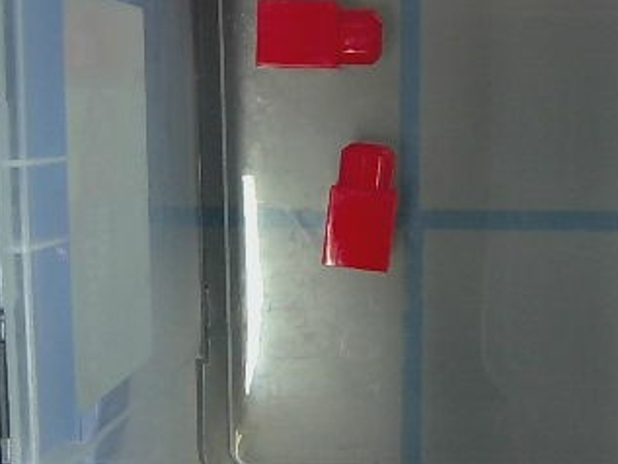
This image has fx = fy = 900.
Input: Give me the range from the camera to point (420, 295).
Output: 45.2cm
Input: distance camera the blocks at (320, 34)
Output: 40.4cm
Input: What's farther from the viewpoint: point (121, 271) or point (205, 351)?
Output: Point (205, 351)
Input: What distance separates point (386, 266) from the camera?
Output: 41.2cm
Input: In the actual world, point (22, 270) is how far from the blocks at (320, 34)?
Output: 17.8cm
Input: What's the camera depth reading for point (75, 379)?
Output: 32.3cm
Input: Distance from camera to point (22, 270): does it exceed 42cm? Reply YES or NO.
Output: NO
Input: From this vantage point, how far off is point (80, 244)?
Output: 32.5cm
